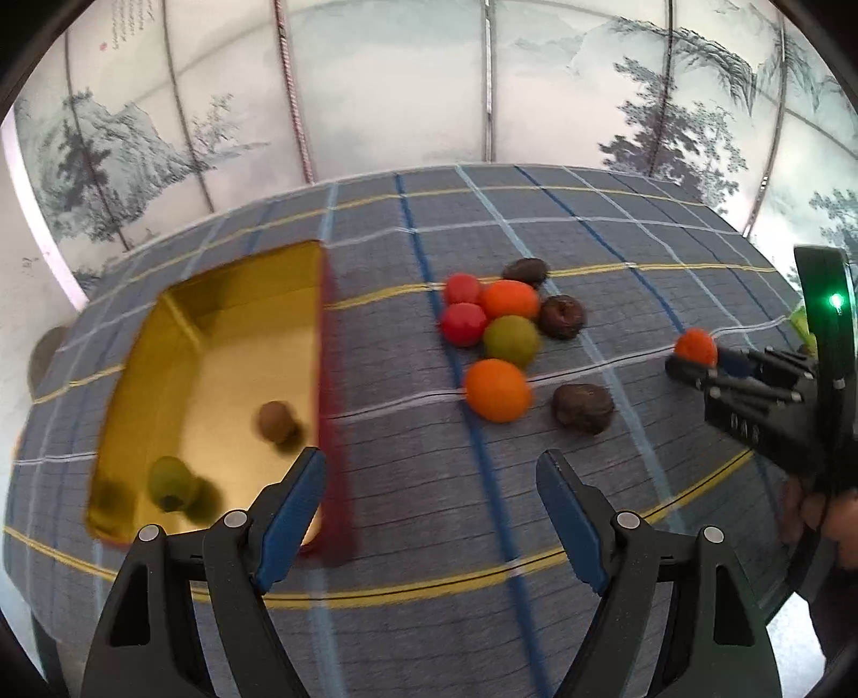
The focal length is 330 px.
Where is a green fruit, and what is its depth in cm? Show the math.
Location: (510, 337)
Edges: (486, 330), (538, 348)
Size in pixels = √((538 - 486)² + (348 - 330)²) = 55 px
True size ≈ 3.5 cm
Depth = focal length · true size / size in pixels = 330 · 3.5 / 55 = 21.0 cm
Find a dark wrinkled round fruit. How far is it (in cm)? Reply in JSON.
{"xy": [579, 406], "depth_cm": 16.4}
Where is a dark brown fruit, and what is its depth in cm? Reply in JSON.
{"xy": [529, 270], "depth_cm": 24.4}
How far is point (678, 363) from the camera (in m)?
0.175
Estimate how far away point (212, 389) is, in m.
0.216
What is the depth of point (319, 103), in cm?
59.2
